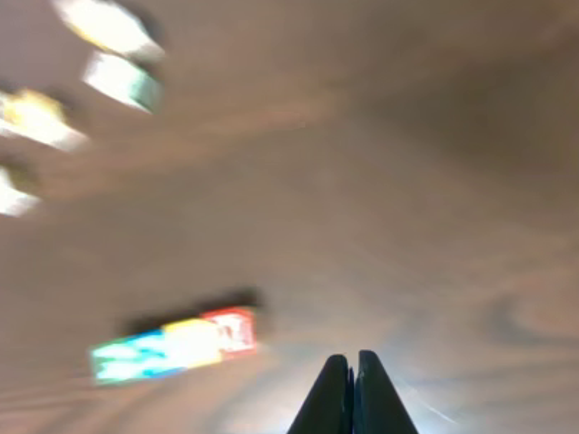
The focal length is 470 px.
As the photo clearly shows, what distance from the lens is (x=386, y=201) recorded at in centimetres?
36.0

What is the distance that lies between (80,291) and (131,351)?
0.298 feet

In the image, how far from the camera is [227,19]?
42.7cm

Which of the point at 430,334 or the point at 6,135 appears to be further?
the point at 6,135

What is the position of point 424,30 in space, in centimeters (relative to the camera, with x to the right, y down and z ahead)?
(11.2, -15.4, 37.3)

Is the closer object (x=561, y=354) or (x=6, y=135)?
(x=561, y=354)

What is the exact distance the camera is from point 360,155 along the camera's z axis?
14.65 inches

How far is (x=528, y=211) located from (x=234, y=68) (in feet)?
0.90

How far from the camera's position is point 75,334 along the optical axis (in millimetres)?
419

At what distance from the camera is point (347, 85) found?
1.261 feet

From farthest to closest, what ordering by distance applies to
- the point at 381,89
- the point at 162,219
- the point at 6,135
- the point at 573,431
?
1. the point at 6,135
2. the point at 162,219
3. the point at 381,89
4. the point at 573,431

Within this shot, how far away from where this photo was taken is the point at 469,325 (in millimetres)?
328

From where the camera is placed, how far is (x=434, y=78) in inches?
14.34

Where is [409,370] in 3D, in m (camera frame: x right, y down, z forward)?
(0.089, 0.114, 0.335)

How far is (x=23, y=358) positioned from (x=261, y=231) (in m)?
0.24

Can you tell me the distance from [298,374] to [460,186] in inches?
7.52

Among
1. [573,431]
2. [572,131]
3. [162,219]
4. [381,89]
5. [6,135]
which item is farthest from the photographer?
[6,135]

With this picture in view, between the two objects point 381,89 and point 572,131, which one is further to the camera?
point 381,89

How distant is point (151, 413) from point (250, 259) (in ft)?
0.48

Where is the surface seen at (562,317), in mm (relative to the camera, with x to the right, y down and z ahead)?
(195, 72, 310)

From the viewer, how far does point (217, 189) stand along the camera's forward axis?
40.3 centimetres

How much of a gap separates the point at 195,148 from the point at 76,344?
196 millimetres

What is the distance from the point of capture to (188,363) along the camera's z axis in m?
0.35
